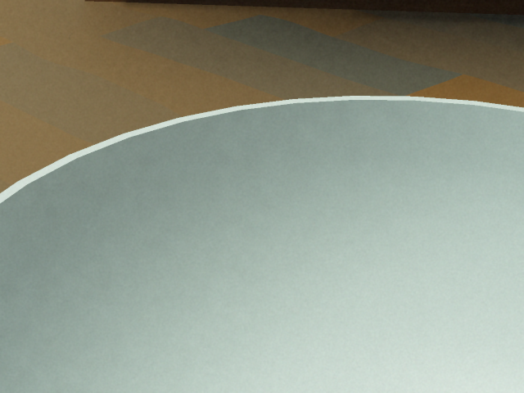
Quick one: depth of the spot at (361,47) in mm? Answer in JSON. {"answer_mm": 529}
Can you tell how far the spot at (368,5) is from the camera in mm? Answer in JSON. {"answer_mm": 597}
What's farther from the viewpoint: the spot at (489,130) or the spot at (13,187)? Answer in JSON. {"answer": "spot at (489,130)"}
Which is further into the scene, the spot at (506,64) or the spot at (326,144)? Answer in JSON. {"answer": "spot at (506,64)"}
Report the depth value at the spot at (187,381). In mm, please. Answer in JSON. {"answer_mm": 234}
